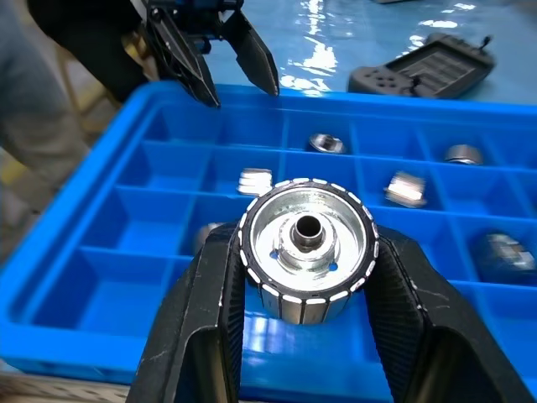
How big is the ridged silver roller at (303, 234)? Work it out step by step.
True span ~ 3.7 cm
Edge pixels: (278, 184), (342, 309)
Span in the image = sqrt((342 - 278)**2 + (309 - 184)**2) = 140 px
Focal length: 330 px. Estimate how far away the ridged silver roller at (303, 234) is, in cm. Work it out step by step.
Distance = focal length * true span / span in the image = 330 * 3.7 / 140 = 8.7 cm
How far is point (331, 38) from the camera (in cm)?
47.9
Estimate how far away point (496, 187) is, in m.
0.220
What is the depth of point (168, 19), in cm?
20.9
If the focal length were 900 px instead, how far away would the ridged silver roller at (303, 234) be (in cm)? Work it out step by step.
Distance = focal length * true span / span in the image = 900 * 3.7 / 140 = 23.8 cm
